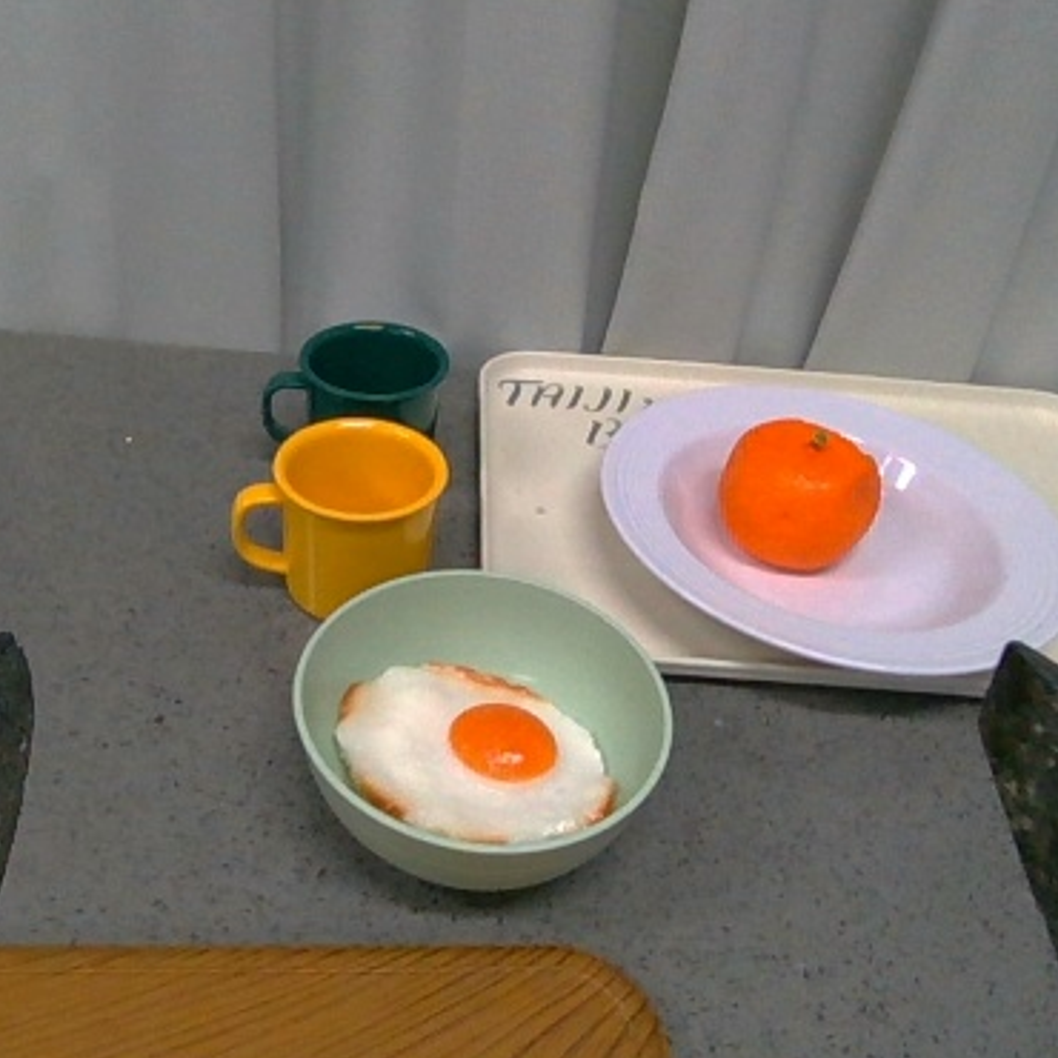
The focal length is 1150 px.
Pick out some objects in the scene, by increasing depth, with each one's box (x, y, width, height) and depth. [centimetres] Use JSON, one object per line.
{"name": "fried egg", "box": [335, 663, 283, 181], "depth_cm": 42.8}
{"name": "light green bowl", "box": [292, 569, 380, 323], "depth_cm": 45.9}
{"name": "orange fruit", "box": [718, 417, 163, 155], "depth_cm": 53.3}
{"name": "yellow mug", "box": [232, 417, 217, 201], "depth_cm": 54.4}
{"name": "dark green mug", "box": [260, 320, 189, 120], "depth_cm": 62.2}

